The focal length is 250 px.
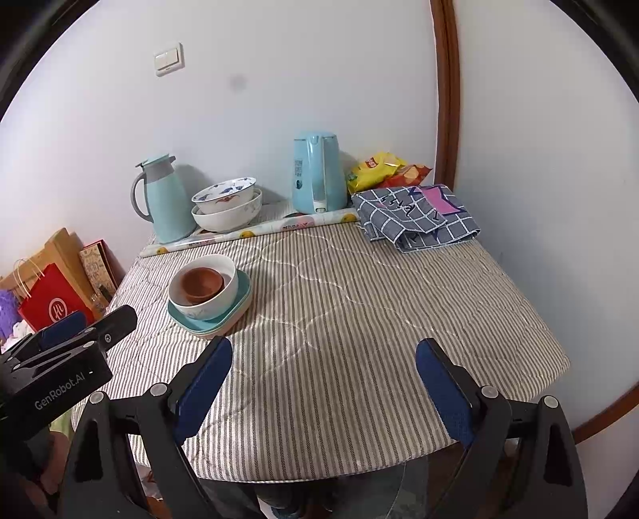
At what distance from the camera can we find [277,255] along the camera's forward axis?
0.513 m

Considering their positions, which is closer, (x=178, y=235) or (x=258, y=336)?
(x=258, y=336)

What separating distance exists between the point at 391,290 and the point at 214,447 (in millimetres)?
366

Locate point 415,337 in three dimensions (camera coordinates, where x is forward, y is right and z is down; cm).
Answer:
(33.6, 13.3, 9.5)

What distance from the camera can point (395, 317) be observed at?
1.213 feet

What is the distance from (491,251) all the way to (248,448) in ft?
2.427

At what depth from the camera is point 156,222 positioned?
55.3cm

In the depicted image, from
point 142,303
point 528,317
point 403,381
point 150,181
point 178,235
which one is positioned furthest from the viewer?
point 178,235

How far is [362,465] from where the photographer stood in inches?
8.28

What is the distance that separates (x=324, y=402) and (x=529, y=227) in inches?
22.93

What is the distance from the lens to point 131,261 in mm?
746

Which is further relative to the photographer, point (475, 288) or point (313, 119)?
point (313, 119)

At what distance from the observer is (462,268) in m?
0.441

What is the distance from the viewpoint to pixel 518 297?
0.368m

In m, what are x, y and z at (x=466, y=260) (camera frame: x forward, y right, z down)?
(0.462, 0.301, -0.026)

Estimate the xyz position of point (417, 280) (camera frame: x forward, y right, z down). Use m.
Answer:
(0.427, 0.168, 0.015)

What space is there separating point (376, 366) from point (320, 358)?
0.077 meters

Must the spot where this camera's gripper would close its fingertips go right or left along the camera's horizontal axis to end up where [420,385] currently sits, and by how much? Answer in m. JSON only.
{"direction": "right", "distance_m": 0.123}

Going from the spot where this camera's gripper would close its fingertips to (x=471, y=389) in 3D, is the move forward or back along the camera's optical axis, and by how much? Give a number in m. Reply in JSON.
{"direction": "back", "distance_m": 0.058}

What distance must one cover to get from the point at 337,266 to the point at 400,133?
19.97 inches

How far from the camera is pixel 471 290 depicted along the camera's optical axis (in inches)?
15.67

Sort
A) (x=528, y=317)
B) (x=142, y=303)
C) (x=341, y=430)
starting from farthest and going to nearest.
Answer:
(x=142, y=303)
(x=528, y=317)
(x=341, y=430)

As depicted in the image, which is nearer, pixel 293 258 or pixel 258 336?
pixel 258 336

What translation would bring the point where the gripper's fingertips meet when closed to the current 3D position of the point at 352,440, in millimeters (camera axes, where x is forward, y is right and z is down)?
(106, 31, 157)

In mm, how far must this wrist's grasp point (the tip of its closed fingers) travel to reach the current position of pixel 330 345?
221

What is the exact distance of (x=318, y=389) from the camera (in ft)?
0.948

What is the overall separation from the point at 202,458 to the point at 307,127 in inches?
30.07
